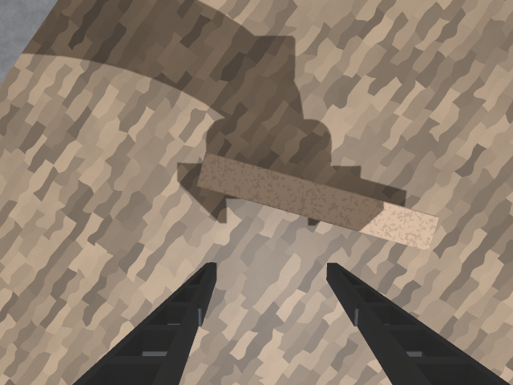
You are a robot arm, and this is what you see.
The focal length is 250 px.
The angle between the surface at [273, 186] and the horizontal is 0 deg.
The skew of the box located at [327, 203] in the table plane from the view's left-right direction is 16 deg.
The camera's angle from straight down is 3 deg.
